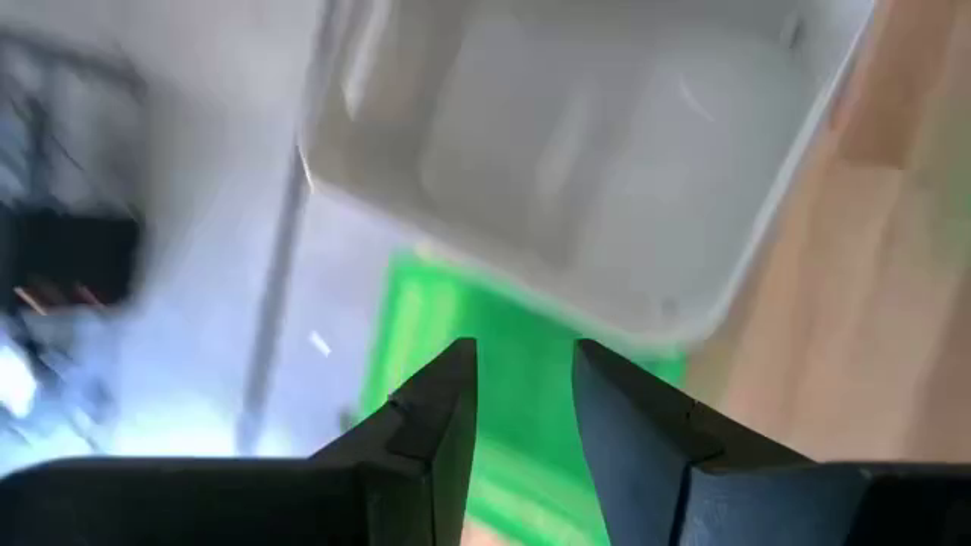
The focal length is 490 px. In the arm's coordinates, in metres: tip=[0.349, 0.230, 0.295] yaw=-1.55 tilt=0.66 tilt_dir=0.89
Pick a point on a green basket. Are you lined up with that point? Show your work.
Green basket: pixel (501, 378)
Spot straight below the gripper: (650, 336)
Offset right in the picture ≈ -0.096 m
Offset up in the picture ≈ -0.030 m
Picture right, in the arm's axes = (cos(yaw), sin(yaw)) = (cos(-1.55), sin(-1.55)) = (0.021, -1.000)
Picture up, in the arm's axes = (-sin(yaw), cos(yaw)) = (1.000, 0.021)
Move = offset right × picture right + offset up × picture up = -0.096 × (0.021, -1.000) + (-0.030) × (1.000, 0.021) = (-0.032, 0.095) m
Target = tip + move = (0.349, 0.230) + (-0.032, 0.095) = (0.317, 0.325) m
Length of the move = √((-0.032)² + 0.095²) = 0.100 m
Lined up (within 0.02 m)? 0.100 ≥ 0.02, so no
